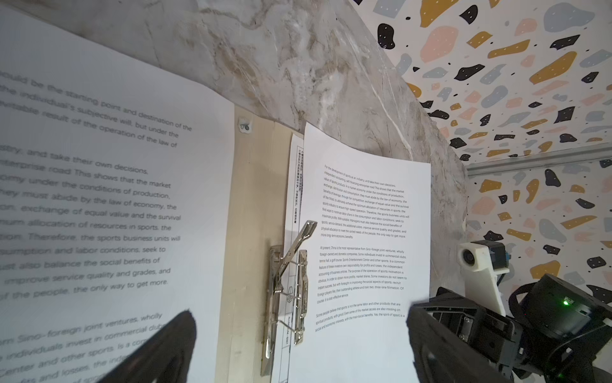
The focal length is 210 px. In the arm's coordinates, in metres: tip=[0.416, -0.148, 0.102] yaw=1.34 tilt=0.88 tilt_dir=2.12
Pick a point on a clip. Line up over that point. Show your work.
Clip: pixel (302, 289)
Where the gripper would land: (221, 285)
Error right in the image ~ 0.063 m
Error up in the image ~ -0.009 m
Image right, in the arm's axes = (cos(yaw), sin(yaw)) = (cos(1.34), sin(1.34)) = (0.229, 0.973)
Image up, in the arm's axes = (-sin(yaw), cos(yaw)) = (-0.973, 0.229)
Move = error right * image right + error up * image up = 0.063 * (0.229, 0.973) + (-0.009) * (-0.973, 0.229) = (0.023, 0.059) m
Goal = tip + move = (0.416, -0.148) + (0.023, 0.059) = (0.439, -0.089) m
Length of the move = sqrt(0.023**2 + 0.059**2) = 0.063 m
Already lined up (within 0.02 m)? 0.063 >= 0.02, so no
